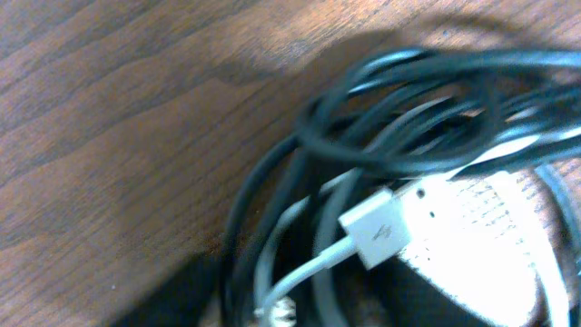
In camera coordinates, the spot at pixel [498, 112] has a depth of 72mm.
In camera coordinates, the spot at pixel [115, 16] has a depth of 89mm.
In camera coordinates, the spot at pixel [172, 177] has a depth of 94mm.
